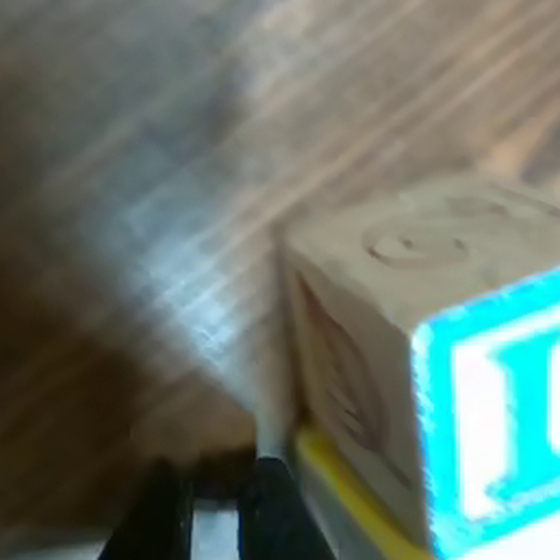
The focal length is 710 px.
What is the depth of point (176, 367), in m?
0.09
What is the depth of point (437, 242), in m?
0.07
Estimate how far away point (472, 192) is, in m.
0.09
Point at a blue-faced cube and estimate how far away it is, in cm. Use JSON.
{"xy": [487, 298], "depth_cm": 6.2}
